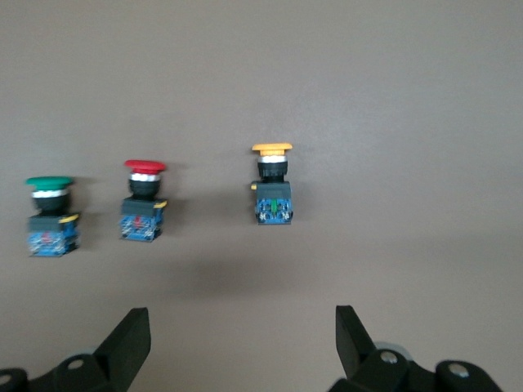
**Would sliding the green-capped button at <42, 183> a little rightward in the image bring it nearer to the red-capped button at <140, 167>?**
yes

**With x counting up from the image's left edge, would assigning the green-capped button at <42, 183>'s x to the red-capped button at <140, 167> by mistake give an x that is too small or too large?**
too small

